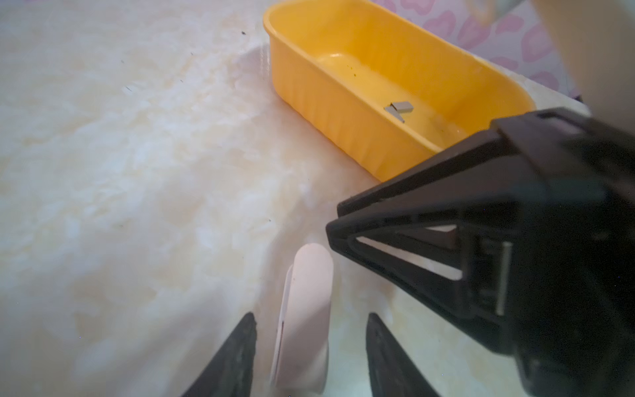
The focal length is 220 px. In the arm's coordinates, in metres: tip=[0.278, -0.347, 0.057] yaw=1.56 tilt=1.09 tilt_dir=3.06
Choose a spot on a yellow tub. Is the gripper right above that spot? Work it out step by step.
Yellow tub: pixel (354, 60)
Spot straight below the gripper: (302, 330)
Error right in the picture ≈ 0.069 m
Error up in the picture ≈ 0.308 m
Picture right, in the arm's axes = (cos(yaw), sin(yaw)) = (cos(1.56), sin(1.56)) = (0.011, 1.000)
Picture up, in the arm's axes = (-sin(yaw), cos(yaw)) = (-1.000, 0.011)
Move = error right × picture right + error up × picture up = 0.069 × (0.011, 1.000) + 0.308 × (-1.000, 0.011) = (-0.307, 0.072) m
Target = tip + move = (0.278, -0.347) + (-0.307, 0.072) = (-0.029, -0.275) m
Distance to move = √((-0.307)² + 0.072²) = 0.315 m
Lined up (within 0.02 m)? 0.315 ≥ 0.02, so no
